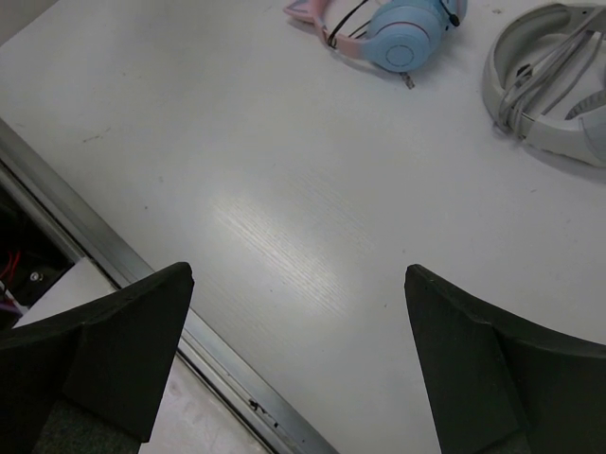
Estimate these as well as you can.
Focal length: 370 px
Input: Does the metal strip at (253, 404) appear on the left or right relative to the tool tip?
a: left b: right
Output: a
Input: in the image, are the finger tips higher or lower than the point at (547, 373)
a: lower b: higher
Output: b
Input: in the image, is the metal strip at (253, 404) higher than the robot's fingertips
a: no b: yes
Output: a
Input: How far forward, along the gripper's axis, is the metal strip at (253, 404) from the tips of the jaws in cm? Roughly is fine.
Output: 2 centimetres
